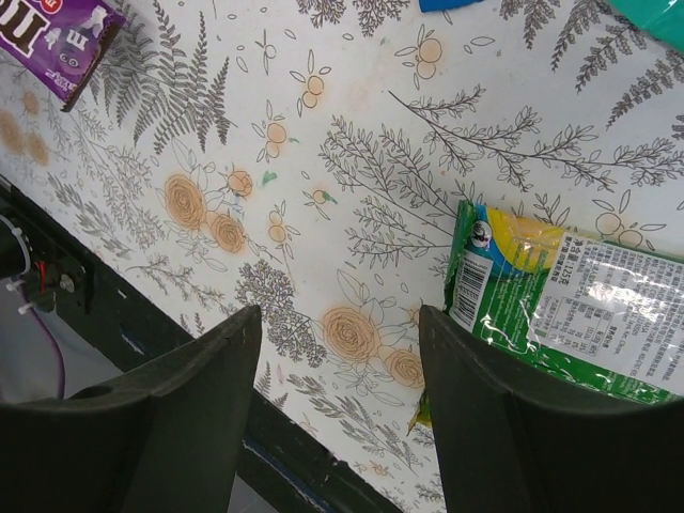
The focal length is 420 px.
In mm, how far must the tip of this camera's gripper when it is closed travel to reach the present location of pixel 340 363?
138

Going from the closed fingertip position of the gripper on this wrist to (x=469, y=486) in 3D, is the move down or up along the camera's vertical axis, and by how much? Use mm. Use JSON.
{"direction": "down", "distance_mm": 30}

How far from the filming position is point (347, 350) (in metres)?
0.271

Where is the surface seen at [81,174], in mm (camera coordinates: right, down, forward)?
(-214, -71, 342)

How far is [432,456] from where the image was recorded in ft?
0.885

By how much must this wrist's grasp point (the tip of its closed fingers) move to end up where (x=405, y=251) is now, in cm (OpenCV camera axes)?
(3.5, -2.4, 7.5)

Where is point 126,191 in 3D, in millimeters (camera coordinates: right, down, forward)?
(-166, -53, 321)

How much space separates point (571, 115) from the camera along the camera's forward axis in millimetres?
166

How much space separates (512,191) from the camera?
187 mm

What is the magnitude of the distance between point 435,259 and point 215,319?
7.40 inches

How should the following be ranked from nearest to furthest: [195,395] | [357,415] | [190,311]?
[195,395]
[357,415]
[190,311]

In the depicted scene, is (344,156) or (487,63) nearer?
(487,63)

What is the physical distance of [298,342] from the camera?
0.290m

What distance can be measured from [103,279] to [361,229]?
284mm

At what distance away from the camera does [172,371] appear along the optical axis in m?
0.087

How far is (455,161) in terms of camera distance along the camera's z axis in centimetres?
19.4

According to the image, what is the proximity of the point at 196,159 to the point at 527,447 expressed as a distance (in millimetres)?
261

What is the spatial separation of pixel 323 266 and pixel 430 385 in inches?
5.30

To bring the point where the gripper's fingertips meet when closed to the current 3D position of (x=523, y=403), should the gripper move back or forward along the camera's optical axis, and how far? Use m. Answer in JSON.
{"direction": "back", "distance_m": 0.084}

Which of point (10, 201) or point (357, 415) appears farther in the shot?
point (10, 201)

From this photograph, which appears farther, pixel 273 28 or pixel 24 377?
pixel 24 377

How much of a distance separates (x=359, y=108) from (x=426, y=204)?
5.8cm

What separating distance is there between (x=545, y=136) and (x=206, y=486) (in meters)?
0.173

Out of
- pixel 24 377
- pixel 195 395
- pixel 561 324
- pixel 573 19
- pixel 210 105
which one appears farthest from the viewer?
pixel 24 377

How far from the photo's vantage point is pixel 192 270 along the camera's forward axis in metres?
0.317

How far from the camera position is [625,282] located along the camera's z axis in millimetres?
162

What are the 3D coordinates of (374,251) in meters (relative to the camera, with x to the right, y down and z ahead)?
(0.018, -0.005, 0.234)
